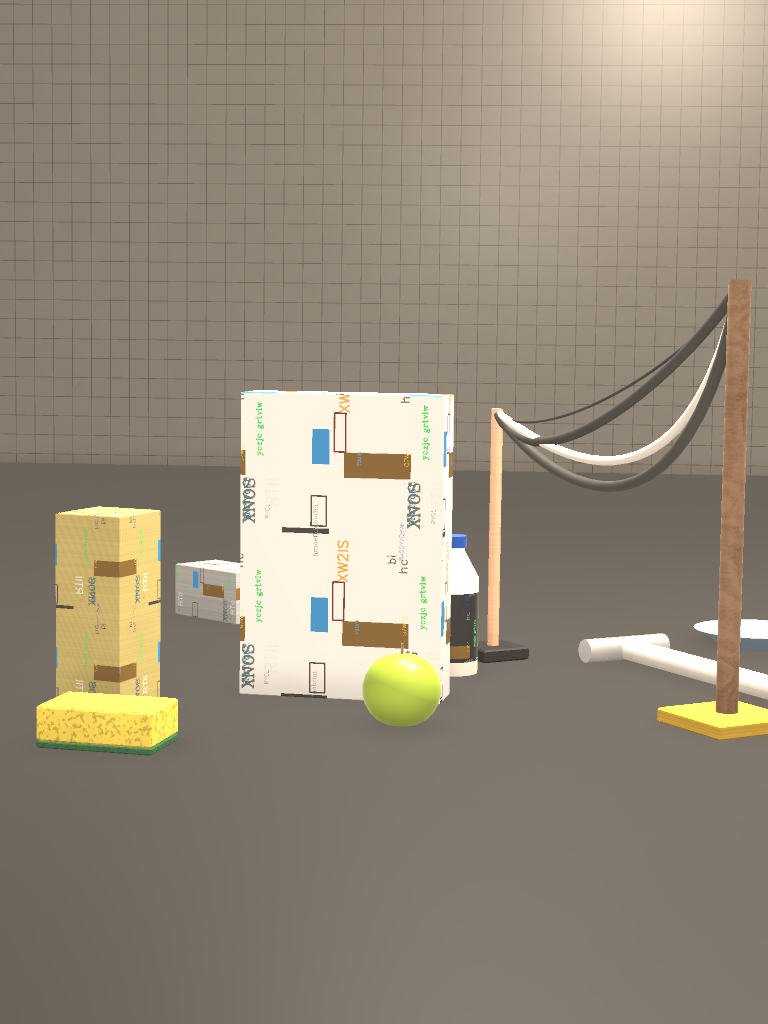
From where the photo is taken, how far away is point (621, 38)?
488.0 centimetres

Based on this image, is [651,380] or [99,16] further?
[99,16]

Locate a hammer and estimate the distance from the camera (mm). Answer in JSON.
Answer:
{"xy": [666, 660], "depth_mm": 2118}

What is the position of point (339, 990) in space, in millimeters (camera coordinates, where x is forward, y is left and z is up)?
(1105, 26, -279)

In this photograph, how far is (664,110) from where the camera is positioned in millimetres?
4890

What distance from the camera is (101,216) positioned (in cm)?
502.2

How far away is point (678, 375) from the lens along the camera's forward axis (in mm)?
4954

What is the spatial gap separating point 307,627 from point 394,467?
190mm

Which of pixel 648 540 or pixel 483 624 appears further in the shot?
pixel 648 540

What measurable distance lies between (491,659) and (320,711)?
33.9 cm

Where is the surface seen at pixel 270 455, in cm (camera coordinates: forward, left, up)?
(194.7, 11.6, 5.8)

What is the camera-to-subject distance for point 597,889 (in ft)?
4.294

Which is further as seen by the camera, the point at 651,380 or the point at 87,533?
the point at 651,380

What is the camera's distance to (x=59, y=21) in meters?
4.980

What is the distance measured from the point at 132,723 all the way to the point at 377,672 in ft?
0.816

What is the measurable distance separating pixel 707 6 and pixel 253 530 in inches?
130.85

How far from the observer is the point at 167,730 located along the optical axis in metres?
1.731

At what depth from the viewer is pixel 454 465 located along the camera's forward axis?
197.61 inches
